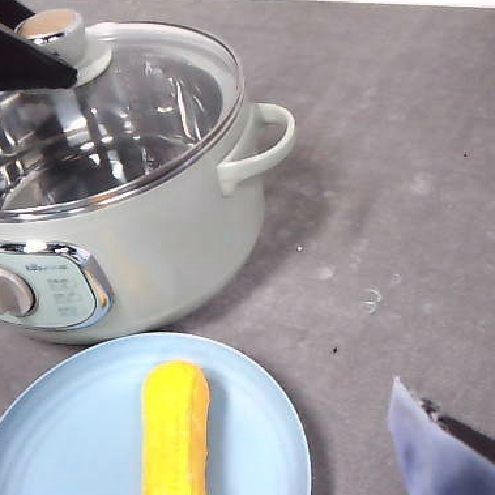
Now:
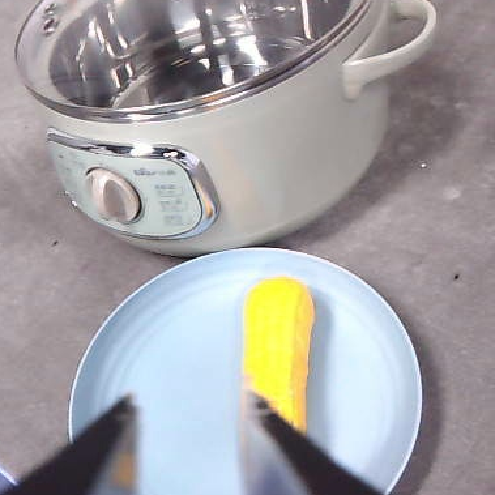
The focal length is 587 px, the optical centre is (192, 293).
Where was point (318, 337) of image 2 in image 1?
[214, 417]
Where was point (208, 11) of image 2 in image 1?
[94, 111]
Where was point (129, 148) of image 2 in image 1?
[21, 245]
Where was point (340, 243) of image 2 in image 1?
[230, 324]
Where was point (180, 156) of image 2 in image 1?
[71, 251]
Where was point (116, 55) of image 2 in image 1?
[5, 152]
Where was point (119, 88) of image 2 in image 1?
[10, 184]
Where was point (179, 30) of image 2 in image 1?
[67, 129]
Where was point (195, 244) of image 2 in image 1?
[91, 333]
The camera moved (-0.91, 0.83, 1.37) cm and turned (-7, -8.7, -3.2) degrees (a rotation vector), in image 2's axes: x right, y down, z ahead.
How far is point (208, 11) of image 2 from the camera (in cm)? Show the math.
Match in image 1: (94, 111)
Lens distortion: small
Corrected for the turn = (94, 111) rotated by (7, 8.7, 3.2) degrees = (194, 29)
Shift in y = 29 - 11 = 18 px
Pixels from centre = 29 - 293 = -264 px
Depth = (focal length * move down - pixels from centre * move ahead) / shift = (587 * 0.83 - (-264) * 1.37) / 18 = (487.21 - (-361.68)) / 18 = 848.89 / 18 = 47.2 cm
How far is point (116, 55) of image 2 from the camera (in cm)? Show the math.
Match in image 1: (5, 152)
Lens distortion: small
Corrected for the turn = (5, 152) rotated by (7, 8.7, 3.2) degrees = (104, 72)
Shift in y = 72 - 55 = 17 px
Pixels from centre = 72 - 293 = -221 px
Depth = (focal length * move down - pixels from centre * move ahead) / shift = (587 * 0.83 - (-221) * 1.37) / 17 = (487.21 - (-302.77)) / 17 = 789.98 / 17 = 46.5 cm
